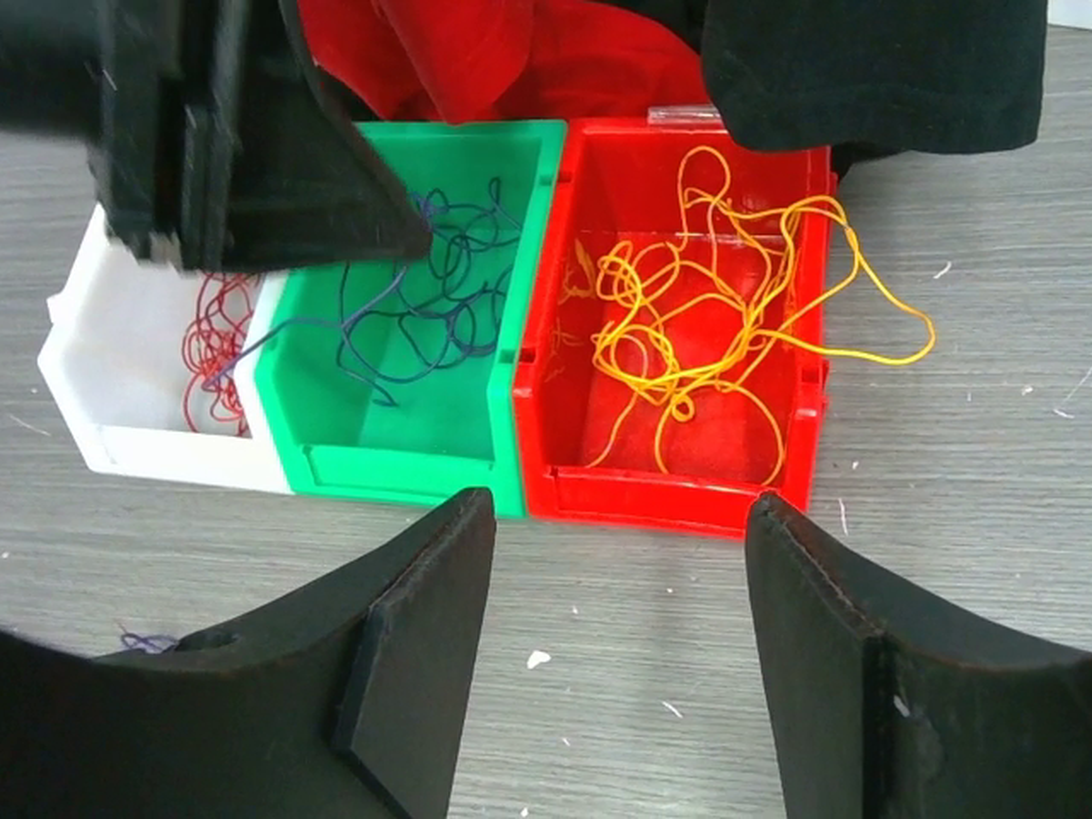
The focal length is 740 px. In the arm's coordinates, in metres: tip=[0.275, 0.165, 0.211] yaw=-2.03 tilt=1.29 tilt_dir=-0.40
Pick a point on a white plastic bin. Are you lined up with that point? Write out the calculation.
White plastic bin: pixel (123, 307)
Going straight down, the gripper lands at: (709, 633)
Gap right in the picture ≈ -0.290 m
Gap up in the picture ≈ 0.161 m
Picture right, in the arm's axes = (cos(yaw), sin(yaw)) = (cos(-2.03), sin(-2.03)) = (-0.443, -0.896)
Picture up, in the arm's axes = (-sin(yaw), cos(yaw)) = (0.896, -0.443)
Move = gap right · picture right + gap up · picture up = -0.290 · (-0.443, -0.896) + 0.161 · (0.896, -0.443) = (0.273, 0.189) m
Target = tip + move = (0.275, 0.165) + (0.273, 0.189) = (0.548, 0.354) m
Length of the move = √(0.273² + 0.189²) = 0.332 m
Lined up (within 0.02 m)? 0.332 ≥ 0.02, so no
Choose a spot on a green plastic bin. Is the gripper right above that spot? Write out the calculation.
Green plastic bin: pixel (364, 451)
Going straight down, the gripper lands at: (709, 633)
Gap right in the picture ≈ -0.149 m
Gap up in the picture ≈ 0.078 m
Picture right, in the arm's axes = (cos(yaw), sin(yaw)) = (cos(-2.03), sin(-2.03)) = (-0.443, -0.896)
Picture up, in the arm's axes = (-sin(yaw), cos(yaw)) = (0.896, -0.443)
Move = gap right · picture right + gap up · picture up = -0.149 · (-0.443, -0.896) + 0.078 · (0.896, -0.443) = (0.136, 0.099) m
Target = tip + move = (0.275, 0.165) + (0.136, 0.099) = (0.411, 0.264) m
Length of the move = √(0.136² + 0.099²) = 0.168 m
Lined up (within 0.02 m)? 0.168 ≥ 0.02, so no
